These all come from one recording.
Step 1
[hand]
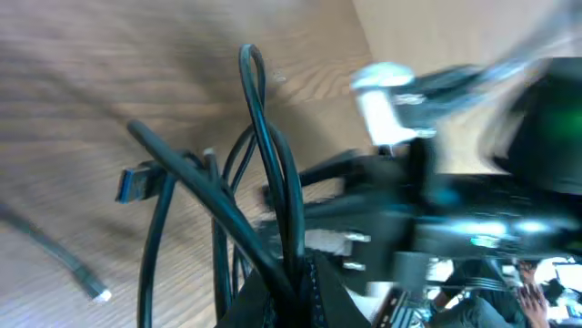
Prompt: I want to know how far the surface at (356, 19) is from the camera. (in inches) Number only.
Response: 31.6

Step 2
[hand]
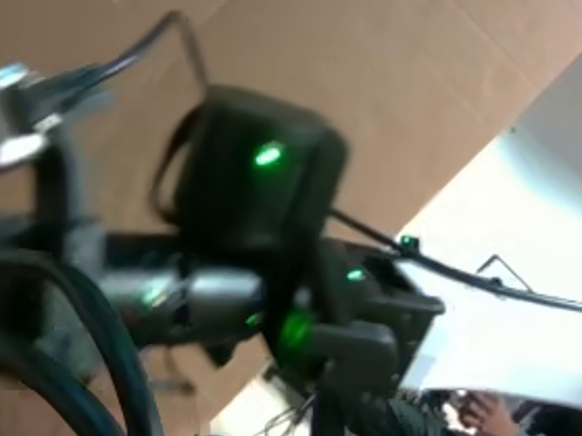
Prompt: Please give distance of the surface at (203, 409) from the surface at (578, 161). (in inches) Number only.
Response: 121.3

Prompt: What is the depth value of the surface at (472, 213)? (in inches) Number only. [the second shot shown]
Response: 142.6

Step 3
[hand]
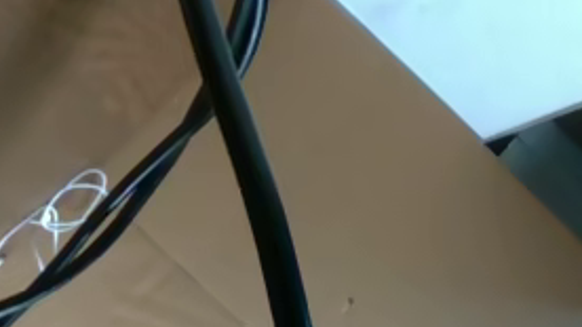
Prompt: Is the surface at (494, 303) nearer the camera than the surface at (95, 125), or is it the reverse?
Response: surface at (95, 125)

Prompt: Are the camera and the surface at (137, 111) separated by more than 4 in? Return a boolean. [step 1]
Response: True

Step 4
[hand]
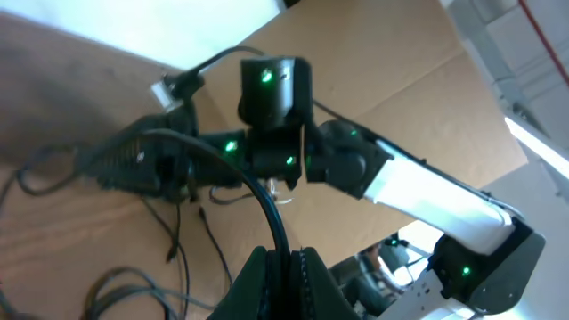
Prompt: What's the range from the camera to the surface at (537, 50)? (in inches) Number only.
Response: 102.6

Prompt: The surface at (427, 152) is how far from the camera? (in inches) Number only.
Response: 36.3

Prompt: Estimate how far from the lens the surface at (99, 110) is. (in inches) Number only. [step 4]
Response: 19.3

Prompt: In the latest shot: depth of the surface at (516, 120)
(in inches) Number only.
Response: 112.3

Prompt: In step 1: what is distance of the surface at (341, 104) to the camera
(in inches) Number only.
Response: 23.6

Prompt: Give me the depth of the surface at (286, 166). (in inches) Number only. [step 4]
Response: 11.2

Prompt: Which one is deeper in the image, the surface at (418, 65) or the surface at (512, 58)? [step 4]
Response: surface at (512, 58)

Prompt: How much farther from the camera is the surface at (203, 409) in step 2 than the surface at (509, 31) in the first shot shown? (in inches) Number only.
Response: 14.0

